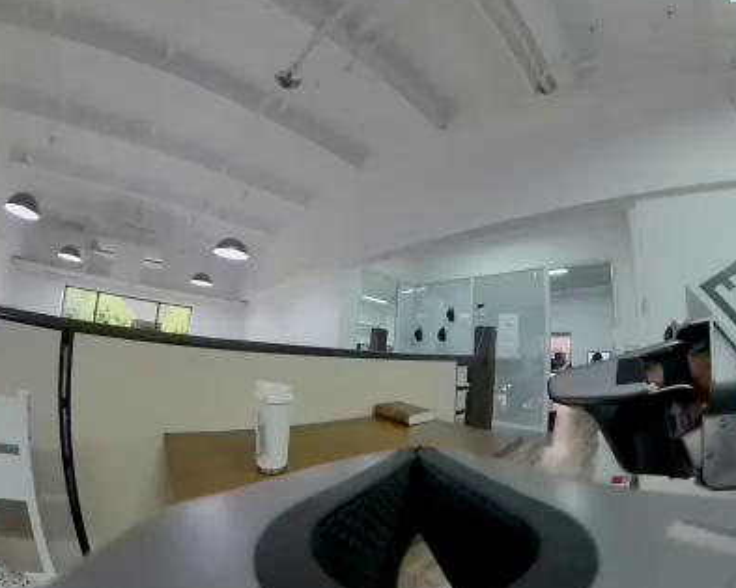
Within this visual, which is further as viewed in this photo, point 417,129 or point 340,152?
point 340,152

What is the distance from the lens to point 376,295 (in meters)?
4.67

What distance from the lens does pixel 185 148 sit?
3553 millimetres

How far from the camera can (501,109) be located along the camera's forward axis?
2.42 m

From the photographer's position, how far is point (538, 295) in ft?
11.89

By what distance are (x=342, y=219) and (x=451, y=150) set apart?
6.276 ft

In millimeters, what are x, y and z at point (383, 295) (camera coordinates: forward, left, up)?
(4734, -261, -29)

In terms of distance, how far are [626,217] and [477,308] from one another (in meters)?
2.61

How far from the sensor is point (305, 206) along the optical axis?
5.04m

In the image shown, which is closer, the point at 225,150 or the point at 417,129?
the point at 417,129

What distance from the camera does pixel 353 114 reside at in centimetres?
313.5

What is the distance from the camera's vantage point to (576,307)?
361.1 cm

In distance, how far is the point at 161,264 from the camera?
529.5cm

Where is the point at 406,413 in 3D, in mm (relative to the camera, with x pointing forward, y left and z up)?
(1054, -143, -477)

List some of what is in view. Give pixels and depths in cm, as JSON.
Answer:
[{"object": "bottle", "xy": [271, 428], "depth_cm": 56.6}]

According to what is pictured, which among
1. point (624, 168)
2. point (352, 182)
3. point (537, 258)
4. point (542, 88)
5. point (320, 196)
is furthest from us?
point (320, 196)

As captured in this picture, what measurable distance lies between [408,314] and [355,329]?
3.422 feet

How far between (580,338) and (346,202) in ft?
13.70
